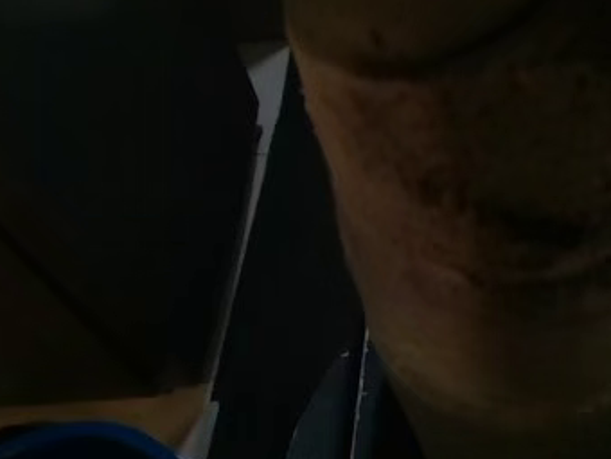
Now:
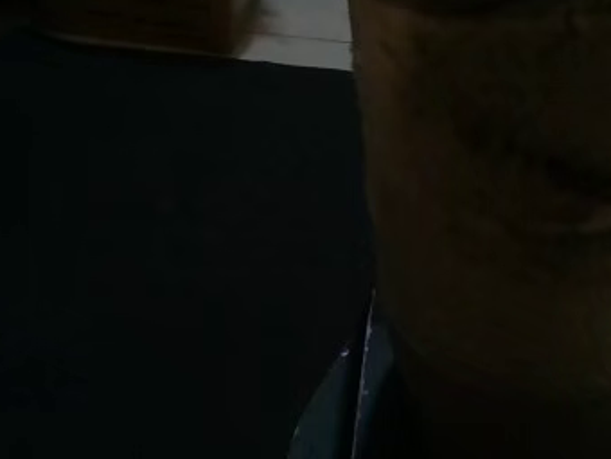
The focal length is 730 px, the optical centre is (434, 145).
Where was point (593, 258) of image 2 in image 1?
on the gripper
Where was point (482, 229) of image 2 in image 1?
moved
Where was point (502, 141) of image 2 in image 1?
moved
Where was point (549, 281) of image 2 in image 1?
on the gripper
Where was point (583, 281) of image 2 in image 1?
on the gripper
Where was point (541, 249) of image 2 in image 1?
on the gripper
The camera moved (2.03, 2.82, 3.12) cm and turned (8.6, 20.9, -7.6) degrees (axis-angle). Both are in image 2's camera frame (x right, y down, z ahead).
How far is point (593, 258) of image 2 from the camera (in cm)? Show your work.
Match in image 1: it moves with the camera, so can't triangulate
Estimated depth ~ 6.2 cm
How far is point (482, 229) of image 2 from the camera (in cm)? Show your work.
Match in image 1: it moved, so can't triangulate
Estimated depth ~ 6.3 cm
